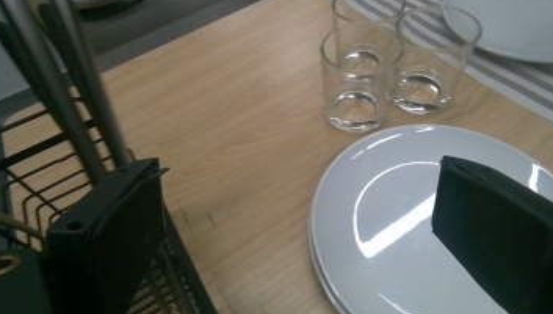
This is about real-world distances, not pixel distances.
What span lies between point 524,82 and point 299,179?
0.269 m

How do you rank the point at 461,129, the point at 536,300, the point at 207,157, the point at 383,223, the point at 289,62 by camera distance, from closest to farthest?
the point at 536,300
the point at 383,223
the point at 461,129
the point at 207,157
the point at 289,62

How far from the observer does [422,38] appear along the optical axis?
0.359 meters

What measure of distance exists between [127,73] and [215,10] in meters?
1.374

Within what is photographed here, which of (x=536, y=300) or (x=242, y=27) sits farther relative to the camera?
(x=242, y=27)

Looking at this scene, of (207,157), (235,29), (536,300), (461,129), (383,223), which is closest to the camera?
(536,300)

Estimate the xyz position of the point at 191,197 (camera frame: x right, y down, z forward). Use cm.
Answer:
(-8.3, 3.9, 33.1)

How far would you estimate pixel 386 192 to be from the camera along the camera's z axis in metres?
0.305

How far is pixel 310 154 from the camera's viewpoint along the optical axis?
13.69 inches

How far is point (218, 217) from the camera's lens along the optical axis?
1.033 ft

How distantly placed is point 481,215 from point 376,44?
0.295 m

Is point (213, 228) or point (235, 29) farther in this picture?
point (235, 29)

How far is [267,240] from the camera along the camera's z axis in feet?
0.972

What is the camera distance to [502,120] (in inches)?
13.73

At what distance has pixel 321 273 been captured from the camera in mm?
257

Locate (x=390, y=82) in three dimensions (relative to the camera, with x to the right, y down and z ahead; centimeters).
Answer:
(10.3, -6.8, 31.2)

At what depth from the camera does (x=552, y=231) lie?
6.5 centimetres

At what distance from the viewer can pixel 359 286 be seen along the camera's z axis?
0.250m

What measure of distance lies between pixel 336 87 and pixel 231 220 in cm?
15.6

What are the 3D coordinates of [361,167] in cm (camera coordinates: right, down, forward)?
(7.6, 0.9, 31.3)

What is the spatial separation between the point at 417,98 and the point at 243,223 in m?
0.214

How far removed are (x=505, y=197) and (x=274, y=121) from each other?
12.33 inches

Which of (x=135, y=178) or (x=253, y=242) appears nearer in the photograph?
(x=135, y=178)
